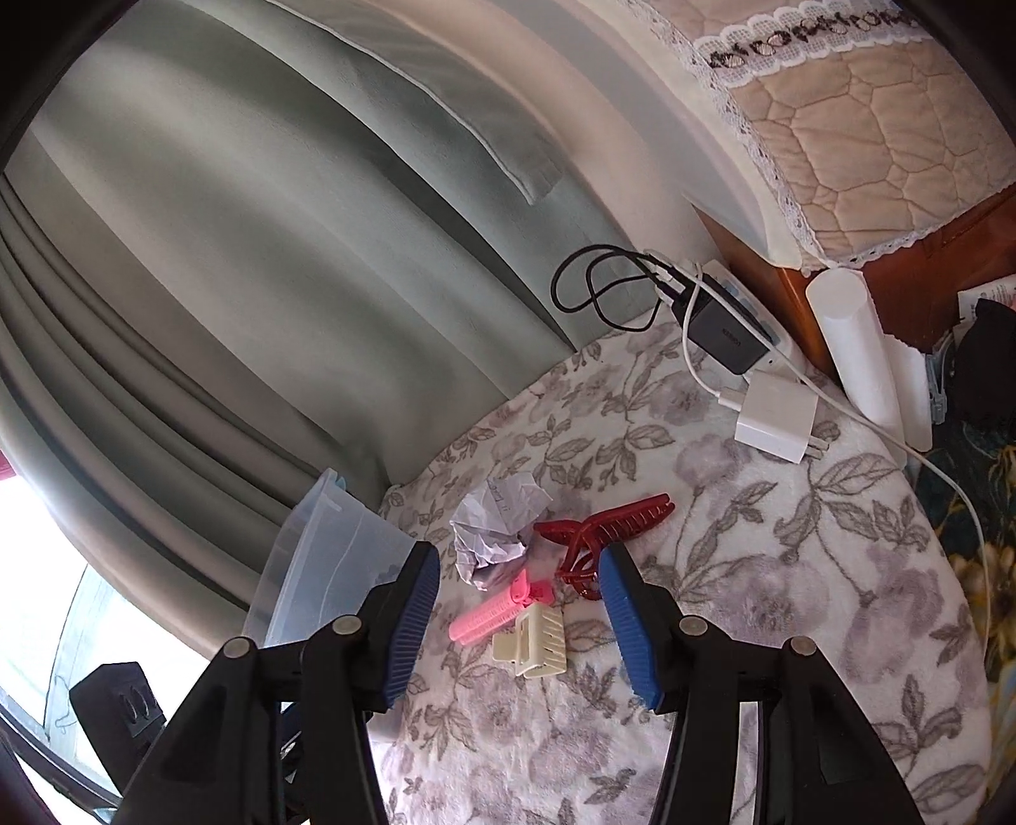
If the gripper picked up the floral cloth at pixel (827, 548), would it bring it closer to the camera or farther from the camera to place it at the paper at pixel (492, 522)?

Farther.

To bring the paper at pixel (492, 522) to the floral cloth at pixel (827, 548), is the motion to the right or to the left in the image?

Right.

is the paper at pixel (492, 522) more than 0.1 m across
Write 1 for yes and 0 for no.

0

